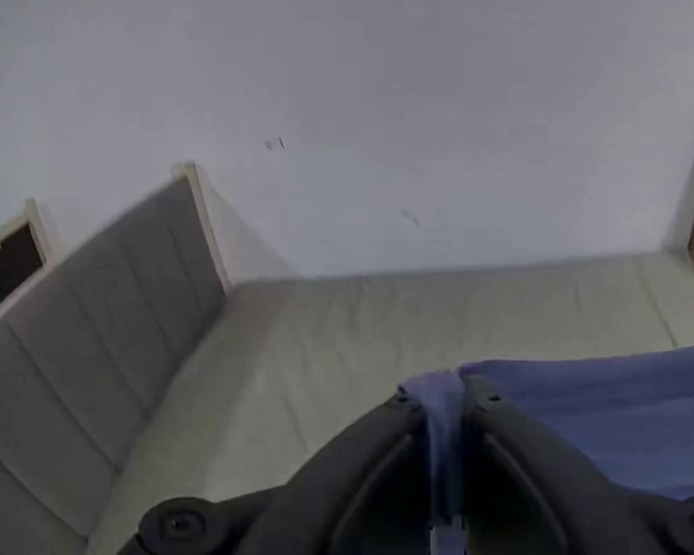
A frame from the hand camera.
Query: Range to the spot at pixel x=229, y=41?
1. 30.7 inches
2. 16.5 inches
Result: 1.
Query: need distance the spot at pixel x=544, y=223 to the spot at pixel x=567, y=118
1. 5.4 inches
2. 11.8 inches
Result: 2.
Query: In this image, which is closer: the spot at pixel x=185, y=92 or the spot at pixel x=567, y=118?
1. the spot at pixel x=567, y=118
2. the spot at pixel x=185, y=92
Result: 1.
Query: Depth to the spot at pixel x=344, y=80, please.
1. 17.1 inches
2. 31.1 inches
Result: 2.
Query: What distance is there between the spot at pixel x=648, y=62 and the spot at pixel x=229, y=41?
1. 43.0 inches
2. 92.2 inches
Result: 1.
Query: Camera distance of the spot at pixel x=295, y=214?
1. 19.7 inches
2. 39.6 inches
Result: 2.
